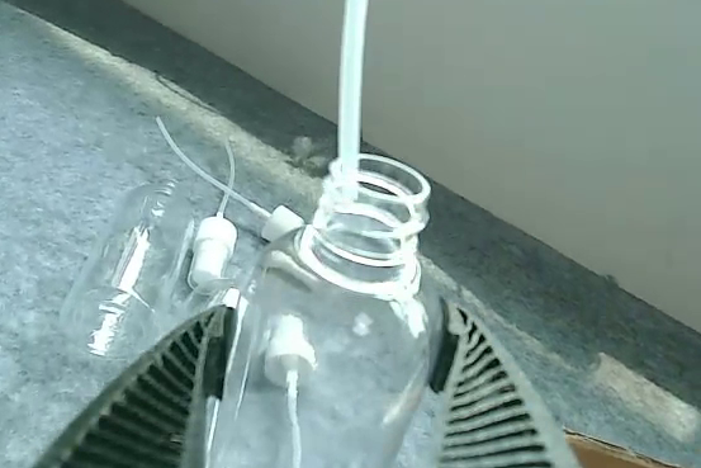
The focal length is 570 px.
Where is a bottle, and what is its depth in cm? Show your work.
Location: (128, 277)
Opposite edges: (95, 248), (171, 291)
Size in the image = √((171 − 95)² + (291 − 248)²) = 87 px
True size ≈ 4.7 cm
Distance = focal length × true size ÷ size in the image = 570 × 4.7 ÷ 87 = 30.8 cm
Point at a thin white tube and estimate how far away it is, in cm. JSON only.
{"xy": [198, 170], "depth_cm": 38.9}
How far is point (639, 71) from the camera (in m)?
0.387
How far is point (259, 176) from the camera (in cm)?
40.8
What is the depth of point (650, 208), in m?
0.410
